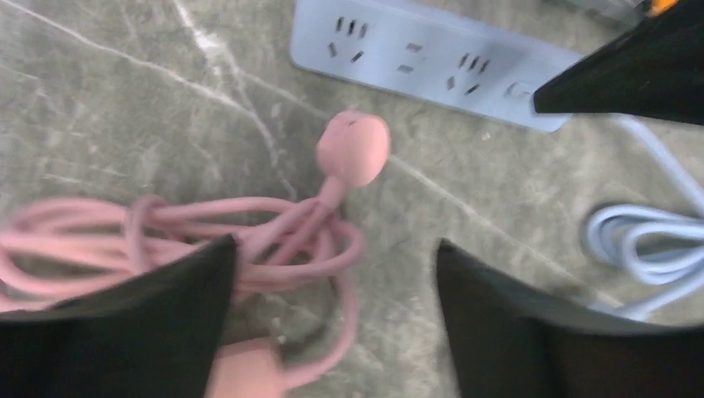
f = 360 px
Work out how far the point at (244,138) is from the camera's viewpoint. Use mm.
207 mm.
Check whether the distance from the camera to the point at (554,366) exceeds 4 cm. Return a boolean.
True
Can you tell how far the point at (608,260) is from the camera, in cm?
24.6 cm.
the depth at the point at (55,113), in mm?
189 mm.
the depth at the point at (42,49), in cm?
19.1 cm.
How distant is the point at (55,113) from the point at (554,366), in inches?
9.6 in.
